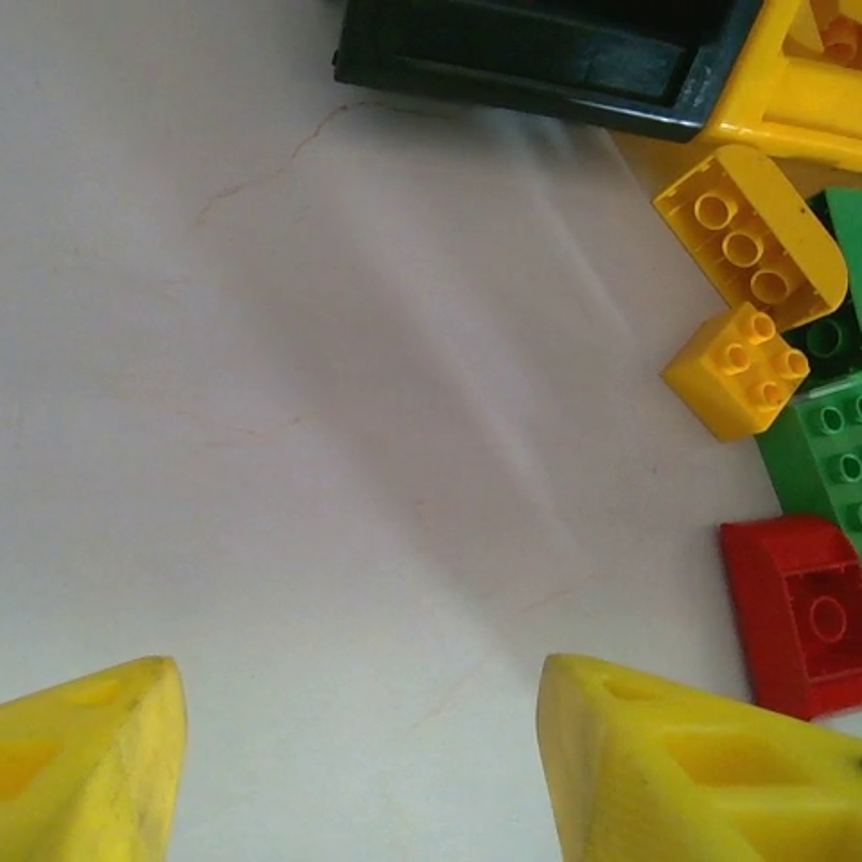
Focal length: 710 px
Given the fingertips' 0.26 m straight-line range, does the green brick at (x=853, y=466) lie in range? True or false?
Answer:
True
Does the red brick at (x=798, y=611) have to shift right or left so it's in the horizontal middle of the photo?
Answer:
Left
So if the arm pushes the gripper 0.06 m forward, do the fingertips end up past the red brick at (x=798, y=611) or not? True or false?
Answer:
False
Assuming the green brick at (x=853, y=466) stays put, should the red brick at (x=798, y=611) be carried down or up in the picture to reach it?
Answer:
Up
